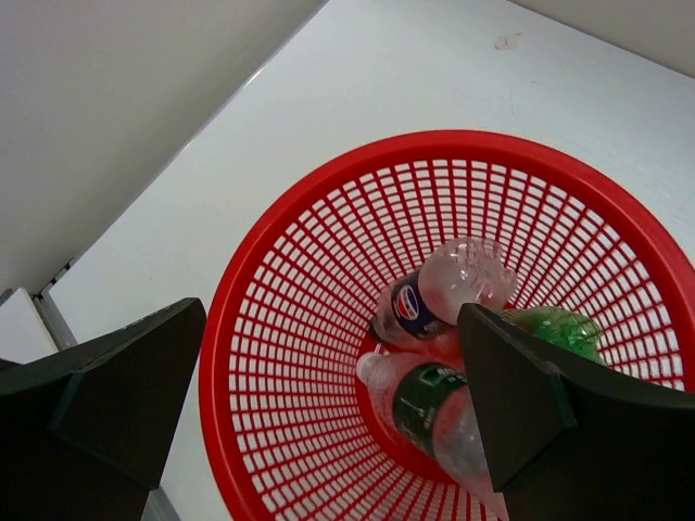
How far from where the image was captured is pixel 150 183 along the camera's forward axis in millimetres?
625

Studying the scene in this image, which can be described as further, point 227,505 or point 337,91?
point 337,91

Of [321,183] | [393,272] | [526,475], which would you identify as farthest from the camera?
[393,272]

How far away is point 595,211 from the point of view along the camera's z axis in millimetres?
232

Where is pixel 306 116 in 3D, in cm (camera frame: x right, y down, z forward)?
(-5.5, -20.3, 57.3)

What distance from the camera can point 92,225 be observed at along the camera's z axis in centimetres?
63.6

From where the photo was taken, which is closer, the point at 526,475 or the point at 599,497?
the point at 599,497

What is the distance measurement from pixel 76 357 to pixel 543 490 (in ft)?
0.335

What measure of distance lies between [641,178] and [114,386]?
485 mm

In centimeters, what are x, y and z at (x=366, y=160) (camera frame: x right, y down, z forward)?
(1.2, -6.7, 26.7)

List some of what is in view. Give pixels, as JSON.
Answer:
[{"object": "bin", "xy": [294, 380]}, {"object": "green bottle", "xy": [554, 327]}]

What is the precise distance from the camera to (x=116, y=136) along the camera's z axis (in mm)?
580

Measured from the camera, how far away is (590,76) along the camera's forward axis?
0.473 meters

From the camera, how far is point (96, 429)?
8.9 centimetres

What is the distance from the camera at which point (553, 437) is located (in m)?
0.081

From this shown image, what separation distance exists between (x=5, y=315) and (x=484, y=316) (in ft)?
2.381

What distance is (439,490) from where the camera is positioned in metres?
0.352

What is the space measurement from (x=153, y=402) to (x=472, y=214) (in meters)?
0.265
